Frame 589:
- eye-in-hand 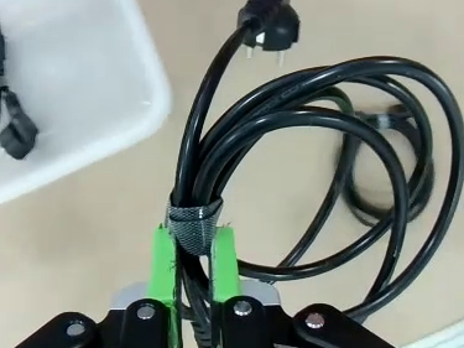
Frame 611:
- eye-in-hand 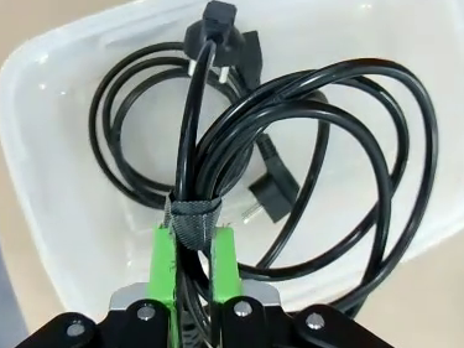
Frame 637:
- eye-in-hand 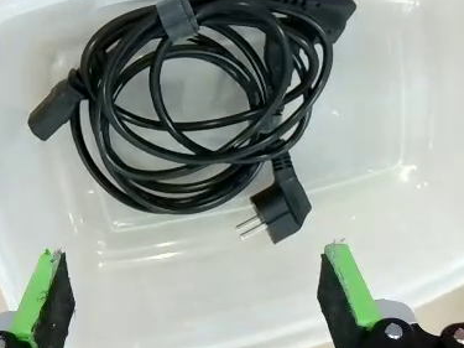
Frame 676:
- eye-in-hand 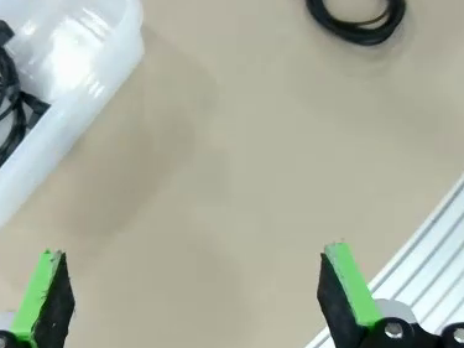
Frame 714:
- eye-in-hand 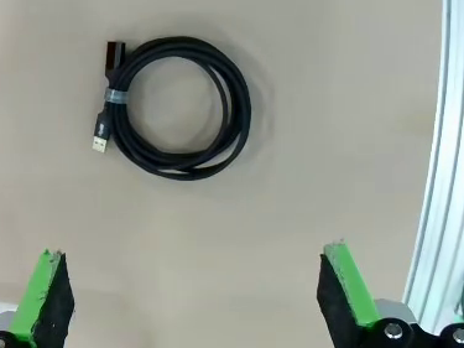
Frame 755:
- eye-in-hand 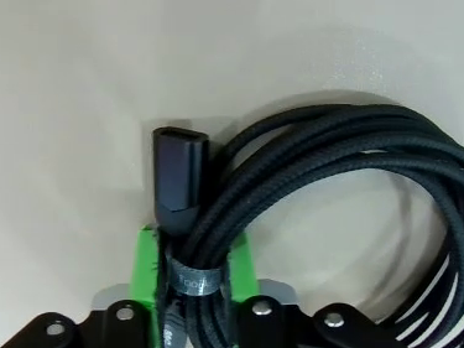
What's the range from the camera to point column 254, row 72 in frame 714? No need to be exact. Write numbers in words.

three hundred seventy-three millimetres

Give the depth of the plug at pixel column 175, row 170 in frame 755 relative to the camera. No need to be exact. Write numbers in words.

one hundred twenty-seven millimetres

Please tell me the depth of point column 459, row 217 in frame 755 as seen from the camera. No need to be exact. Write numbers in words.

one hundred fifty millimetres

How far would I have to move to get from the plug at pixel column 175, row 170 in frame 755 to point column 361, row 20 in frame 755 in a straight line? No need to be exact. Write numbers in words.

seventy-four millimetres

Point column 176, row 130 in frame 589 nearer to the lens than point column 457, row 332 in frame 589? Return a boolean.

true

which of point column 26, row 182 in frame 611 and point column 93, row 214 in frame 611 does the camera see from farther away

point column 93, row 214 in frame 611

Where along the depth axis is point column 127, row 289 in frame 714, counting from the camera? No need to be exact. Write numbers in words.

four hundred twenty-seven millimetres

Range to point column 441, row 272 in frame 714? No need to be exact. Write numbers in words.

five hundred seventy-seven millimetres

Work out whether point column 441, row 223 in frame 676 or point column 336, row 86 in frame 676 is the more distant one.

point column 441, row 223 in frame 676

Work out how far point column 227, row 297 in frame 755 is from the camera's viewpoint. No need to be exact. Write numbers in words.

one hundred twenty-four millimetres

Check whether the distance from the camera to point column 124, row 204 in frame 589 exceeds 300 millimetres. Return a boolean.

true

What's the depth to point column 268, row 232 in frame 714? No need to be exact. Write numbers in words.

four hundred nine millimetres

